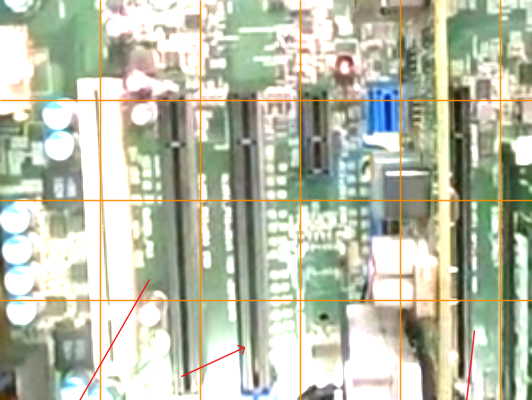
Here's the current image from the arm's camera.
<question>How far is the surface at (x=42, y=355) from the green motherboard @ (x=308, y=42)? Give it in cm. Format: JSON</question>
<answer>{"value_cm": 12}</answer>
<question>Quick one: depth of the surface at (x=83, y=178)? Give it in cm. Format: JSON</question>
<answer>{"value_cm": 24}</answer>
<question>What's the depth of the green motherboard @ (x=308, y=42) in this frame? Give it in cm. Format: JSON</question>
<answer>{"value_cm": 24}</answer>
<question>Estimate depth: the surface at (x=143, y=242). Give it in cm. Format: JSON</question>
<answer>{"value_cm": 25}</answer>
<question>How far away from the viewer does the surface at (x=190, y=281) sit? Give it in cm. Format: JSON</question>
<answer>{"value_cm": 24}</answer>
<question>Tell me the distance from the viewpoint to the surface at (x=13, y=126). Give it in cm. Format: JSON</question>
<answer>{"value_cm": 25}</answer>
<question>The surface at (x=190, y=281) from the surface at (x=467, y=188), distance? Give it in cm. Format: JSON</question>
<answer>{"value_cm": 9}</answer>
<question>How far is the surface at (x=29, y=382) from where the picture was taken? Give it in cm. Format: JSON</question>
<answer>{"value_cm": 24}</answer>
